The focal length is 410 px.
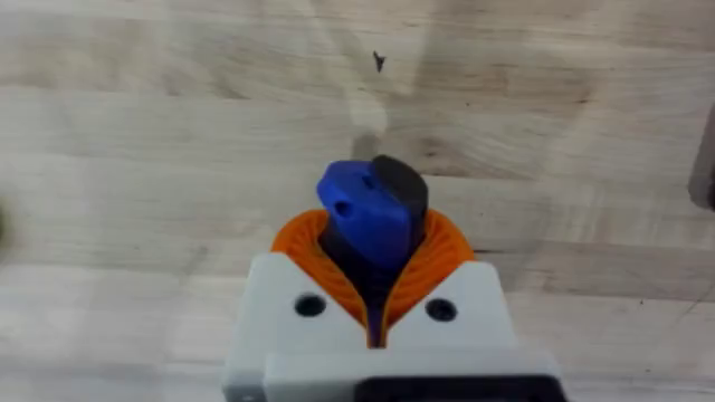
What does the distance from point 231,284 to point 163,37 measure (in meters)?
0.18

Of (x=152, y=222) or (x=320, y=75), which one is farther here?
(x=152, y=222)

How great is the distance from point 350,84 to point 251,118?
0.230ft

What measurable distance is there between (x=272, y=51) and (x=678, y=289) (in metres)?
0.35

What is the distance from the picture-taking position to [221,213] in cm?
30.0

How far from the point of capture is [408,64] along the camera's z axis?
0.853ft

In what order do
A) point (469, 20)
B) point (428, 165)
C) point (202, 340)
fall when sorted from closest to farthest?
point (469, 20), point (428, 165), point (202, 340)

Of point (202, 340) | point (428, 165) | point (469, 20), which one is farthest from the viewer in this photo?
point (202, 340)

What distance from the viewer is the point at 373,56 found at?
259 mm

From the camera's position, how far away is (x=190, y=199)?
29.6 centimetres

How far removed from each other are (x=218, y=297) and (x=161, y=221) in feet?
0.24

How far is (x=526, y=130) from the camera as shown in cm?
27.2

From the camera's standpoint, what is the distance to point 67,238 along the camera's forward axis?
0.31 meters

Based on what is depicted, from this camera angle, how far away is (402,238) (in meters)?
0.17

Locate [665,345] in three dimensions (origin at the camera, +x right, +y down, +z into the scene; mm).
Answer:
(247, 123, 332)

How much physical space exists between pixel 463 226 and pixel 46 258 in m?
0.32

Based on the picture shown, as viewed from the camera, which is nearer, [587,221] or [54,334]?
[587,221]

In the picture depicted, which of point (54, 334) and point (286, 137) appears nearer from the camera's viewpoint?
point (286, 137)

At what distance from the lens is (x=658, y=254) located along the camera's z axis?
30.2 cm

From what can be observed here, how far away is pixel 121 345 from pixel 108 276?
0.07 m

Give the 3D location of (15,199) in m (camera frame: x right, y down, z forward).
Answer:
(-0.256, 0.003, 0.300)

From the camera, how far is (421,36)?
0.25 m

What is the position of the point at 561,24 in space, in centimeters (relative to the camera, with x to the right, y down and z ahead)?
(12.2, -10.5, 24.9)
